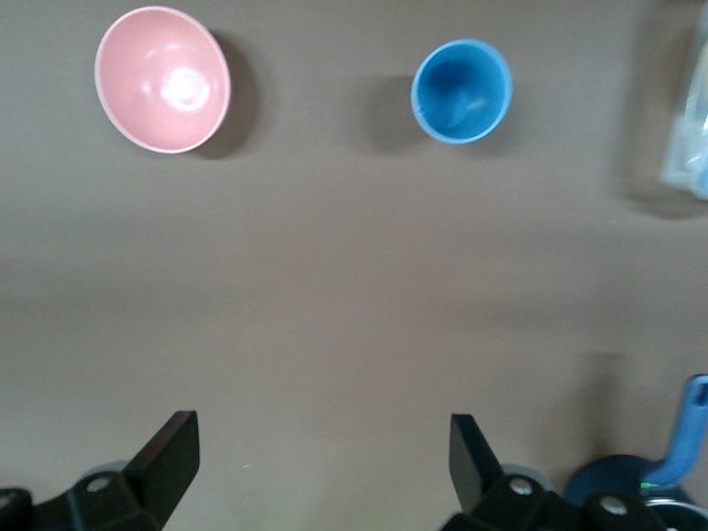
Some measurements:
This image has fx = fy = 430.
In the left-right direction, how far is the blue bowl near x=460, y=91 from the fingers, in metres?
right: 0.126 metres

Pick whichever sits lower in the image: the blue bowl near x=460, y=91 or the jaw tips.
the jaw tips

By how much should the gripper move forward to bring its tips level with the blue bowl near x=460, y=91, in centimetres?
32.4 centimetres

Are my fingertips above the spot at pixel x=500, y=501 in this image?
yes

